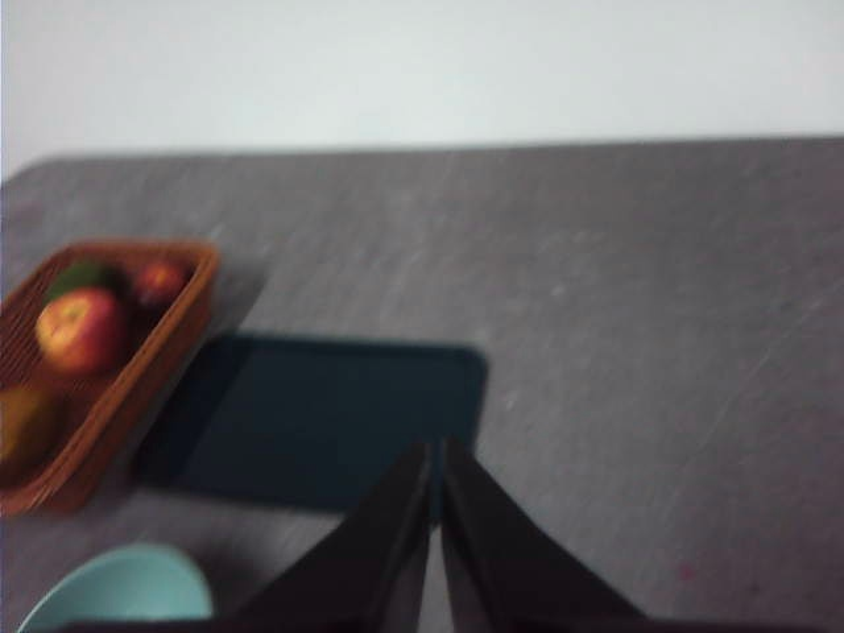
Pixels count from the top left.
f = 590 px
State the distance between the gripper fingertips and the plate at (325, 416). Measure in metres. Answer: 0.373
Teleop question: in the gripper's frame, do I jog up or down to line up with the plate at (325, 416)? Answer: down
